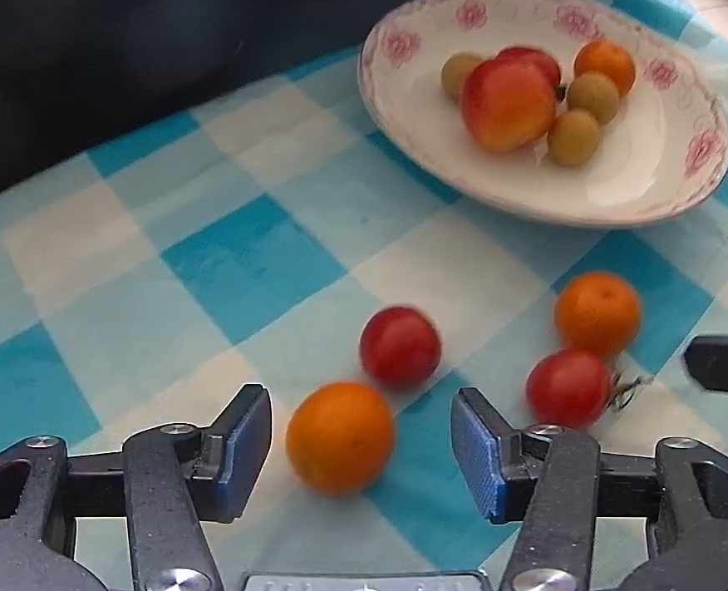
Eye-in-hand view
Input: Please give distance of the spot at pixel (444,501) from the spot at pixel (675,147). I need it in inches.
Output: 8.1 inches
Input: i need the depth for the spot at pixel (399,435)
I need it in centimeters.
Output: 20.6 centimeters
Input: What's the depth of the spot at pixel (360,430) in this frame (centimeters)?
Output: 17.9 centimeters
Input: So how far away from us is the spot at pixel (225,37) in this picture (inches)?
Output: 11.3 inches
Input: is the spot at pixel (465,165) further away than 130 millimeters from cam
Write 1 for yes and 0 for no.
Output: 1
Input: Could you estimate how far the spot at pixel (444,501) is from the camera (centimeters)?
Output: 19.2 centimeters
